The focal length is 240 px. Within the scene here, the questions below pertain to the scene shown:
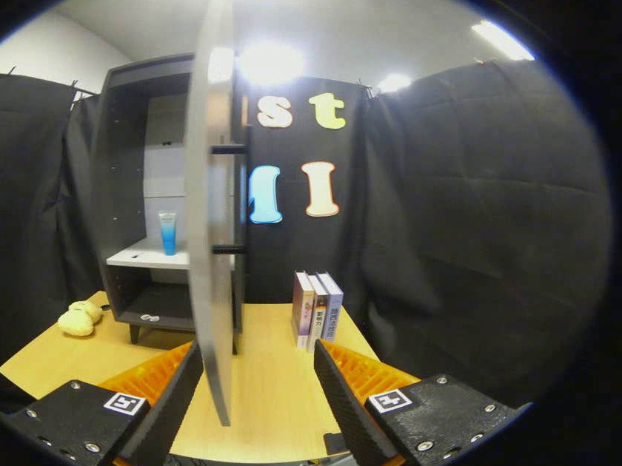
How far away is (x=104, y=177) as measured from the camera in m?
0.442

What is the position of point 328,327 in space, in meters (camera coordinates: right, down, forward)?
(0.060, 0.306, 0.646)

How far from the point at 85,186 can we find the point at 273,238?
0.985 m

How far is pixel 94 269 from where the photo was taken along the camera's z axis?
0.808m

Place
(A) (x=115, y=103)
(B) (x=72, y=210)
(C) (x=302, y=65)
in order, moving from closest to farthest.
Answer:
(A) (x=115, y=103) < (B) (x=72, y=210) < (C) (x=302, y=65)

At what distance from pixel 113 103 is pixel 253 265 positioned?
994mm

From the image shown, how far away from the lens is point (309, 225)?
46.70 inches

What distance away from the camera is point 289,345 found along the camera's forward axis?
697 millimetres

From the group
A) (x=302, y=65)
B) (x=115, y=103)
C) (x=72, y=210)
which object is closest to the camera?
(x=115, y=103)

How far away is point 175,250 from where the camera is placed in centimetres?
60.6

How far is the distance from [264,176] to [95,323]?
1049mm

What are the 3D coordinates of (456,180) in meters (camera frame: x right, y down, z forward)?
(0.563, -0.226, 0.782)

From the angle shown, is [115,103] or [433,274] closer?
[115,103]

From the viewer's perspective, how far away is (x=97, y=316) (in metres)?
0.565

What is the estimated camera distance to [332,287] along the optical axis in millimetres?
666

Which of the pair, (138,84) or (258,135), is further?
(258,135)

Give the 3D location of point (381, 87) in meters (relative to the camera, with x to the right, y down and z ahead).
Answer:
(0.471, -0.971, 1.142)

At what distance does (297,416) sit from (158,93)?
1.152 meters

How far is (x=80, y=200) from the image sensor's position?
73.5cm

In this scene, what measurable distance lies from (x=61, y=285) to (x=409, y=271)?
168.8 cm

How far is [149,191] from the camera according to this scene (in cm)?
68.4

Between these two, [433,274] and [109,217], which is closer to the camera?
[109,217]

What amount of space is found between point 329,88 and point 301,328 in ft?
4.408
